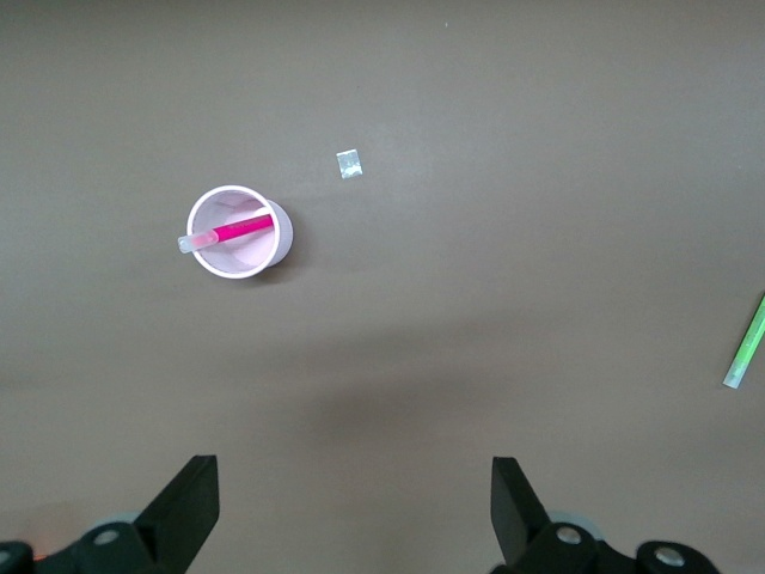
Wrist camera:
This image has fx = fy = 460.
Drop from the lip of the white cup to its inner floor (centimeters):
8.8
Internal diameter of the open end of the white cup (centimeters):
8.3
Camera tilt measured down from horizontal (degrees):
83
